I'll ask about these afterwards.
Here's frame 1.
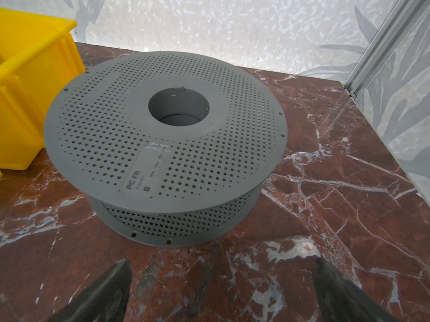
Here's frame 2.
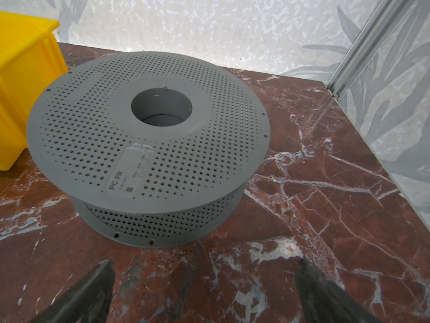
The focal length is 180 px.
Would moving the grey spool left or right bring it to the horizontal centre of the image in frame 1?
right
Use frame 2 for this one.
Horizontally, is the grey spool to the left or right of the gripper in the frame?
left
